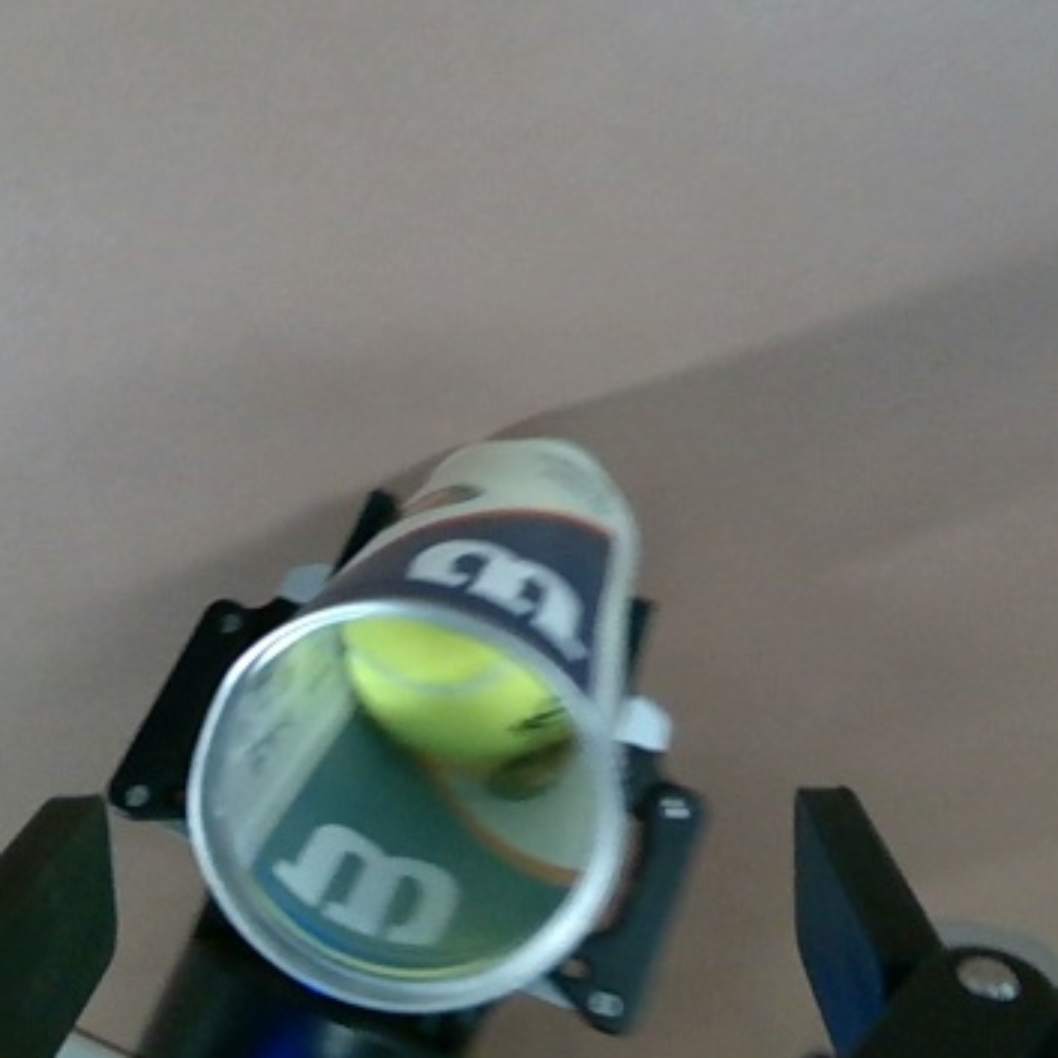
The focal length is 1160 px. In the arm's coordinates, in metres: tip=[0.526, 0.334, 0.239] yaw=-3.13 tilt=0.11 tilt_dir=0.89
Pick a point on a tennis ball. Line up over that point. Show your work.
Tennis ball: at (448, 687)
Where the gripper would land: (541, 425)
Error right in the picture ≈ -0.013 m
Error up in the picture ≈ -0.025 m
Picture right, in the arm's axes = (cos(yaw), sin(yaw)) = (cos(-3.13), sin(-3.13)) = (-1.000, -0.012)
Picture up, in the arm's axes = (-sin(yaw), cos(yaw)) = (0.012, -1.000)
Move = error right × picture right + error up × picture up = -0.013 × (-1.000, -0.012) + (-0.025) × (0.012, -1.000) = (0.013, 0.025) m
New position = tip + move = (0.526, 0.334) + (0.013, 0.025) = (0.539, 0.359) m
Length of the move = √(0.013² + 0.025²) = 0.028 m
Lined up before moving (within 0.02 m)? 0.028 ≥ 0.02, so no
